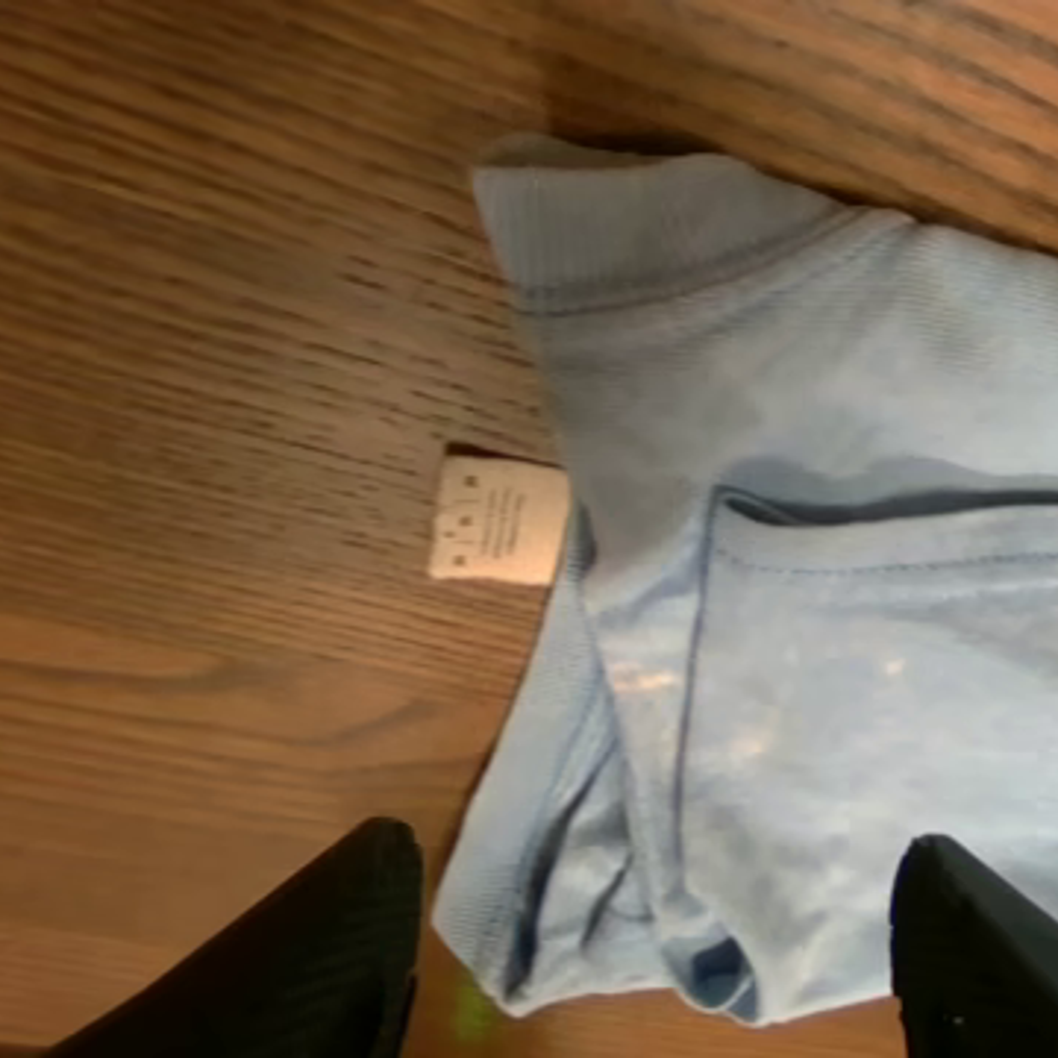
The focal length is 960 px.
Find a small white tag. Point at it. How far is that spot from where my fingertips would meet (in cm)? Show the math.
Where the fingertips would meet: at (655, 869), depth ≈ 9.5 cm
Small white tag: at (501, 518), depth ≈ 17.0 cm
Ahead = object depth - fingertip depth = 17.0 - 9.5 = 7.5 cm
Right of the fingertips ≈ -2.8 cm
Down from the fingertips ≈ -3.6 cm
Straight-line distance = √(ahead² + right² + down²) = √(7.5² + (-2.8)² + (-3.6)²) = 8.8 cm
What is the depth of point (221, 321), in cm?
14.4
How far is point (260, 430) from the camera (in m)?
0.156
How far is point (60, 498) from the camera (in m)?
0.163
